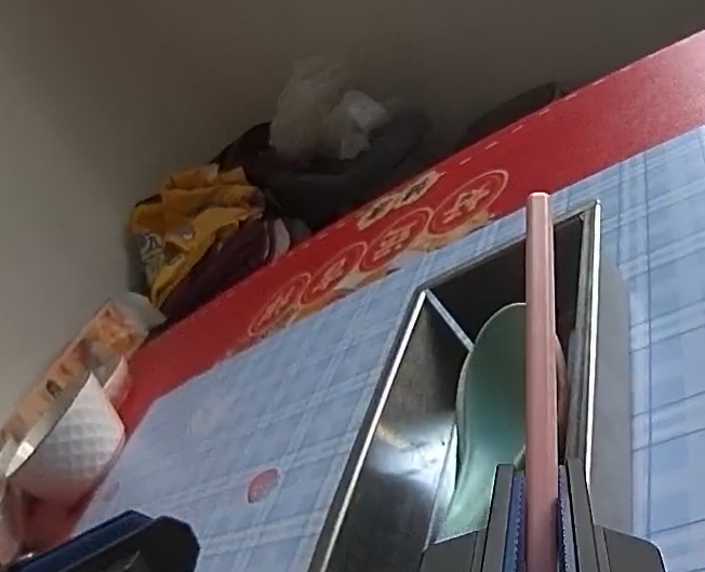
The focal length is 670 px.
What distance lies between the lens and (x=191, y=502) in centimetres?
41.5

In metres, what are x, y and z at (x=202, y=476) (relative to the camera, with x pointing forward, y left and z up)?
(0.435, 0.106, -0.124)

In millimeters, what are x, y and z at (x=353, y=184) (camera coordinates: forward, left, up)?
(1177, 3, 178)

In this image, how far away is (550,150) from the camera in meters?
0.470

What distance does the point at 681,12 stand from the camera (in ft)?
3.471

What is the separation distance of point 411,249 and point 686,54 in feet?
0.875

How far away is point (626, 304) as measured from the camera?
250 mm

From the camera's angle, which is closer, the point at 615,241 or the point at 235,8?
the point at 615,241

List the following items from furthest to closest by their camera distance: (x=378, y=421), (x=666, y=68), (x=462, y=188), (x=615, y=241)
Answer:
1. (x=462, y=188)
2. (x=666, y=68)
3. (x=615, y=241)
4. (x=378, y=421)

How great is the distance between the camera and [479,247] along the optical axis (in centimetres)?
41.2

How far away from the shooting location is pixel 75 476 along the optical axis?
23.43 inches

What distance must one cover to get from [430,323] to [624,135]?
21.4cm

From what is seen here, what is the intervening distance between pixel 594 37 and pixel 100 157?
0.990 metres

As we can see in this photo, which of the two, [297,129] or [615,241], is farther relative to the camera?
[297,129]

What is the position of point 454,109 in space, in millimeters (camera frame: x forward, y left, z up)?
(1341, -199, 365)

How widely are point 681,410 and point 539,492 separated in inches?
4.01

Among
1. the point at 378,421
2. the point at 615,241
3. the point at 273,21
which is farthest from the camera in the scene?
the point at 273,21

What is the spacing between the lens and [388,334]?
39.9 cm

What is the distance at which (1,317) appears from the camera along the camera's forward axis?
1.005 meters

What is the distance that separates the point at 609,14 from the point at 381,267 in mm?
902

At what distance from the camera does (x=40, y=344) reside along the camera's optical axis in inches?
41.05

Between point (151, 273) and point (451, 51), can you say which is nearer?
point (151, 273)

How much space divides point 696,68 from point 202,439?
45.6 centimetres
